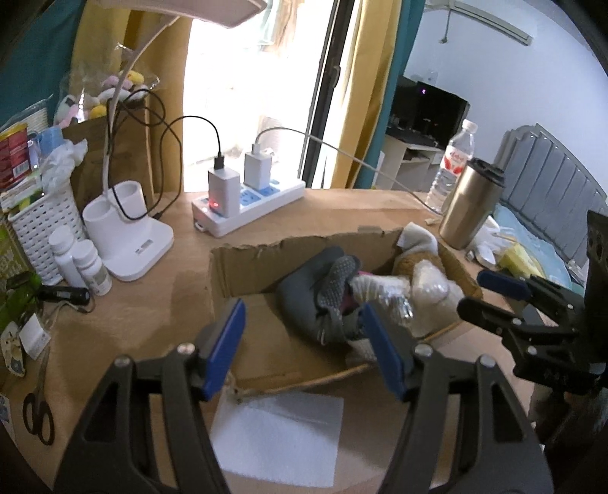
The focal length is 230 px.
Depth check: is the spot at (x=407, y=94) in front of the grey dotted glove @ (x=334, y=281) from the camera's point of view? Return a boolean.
false
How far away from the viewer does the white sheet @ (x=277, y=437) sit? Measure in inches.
5.3
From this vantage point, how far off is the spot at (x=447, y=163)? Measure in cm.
39.1
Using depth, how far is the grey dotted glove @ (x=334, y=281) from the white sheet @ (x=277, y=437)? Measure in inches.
5.8
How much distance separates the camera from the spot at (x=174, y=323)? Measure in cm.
19.7
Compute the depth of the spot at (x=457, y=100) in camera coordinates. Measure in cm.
117.7
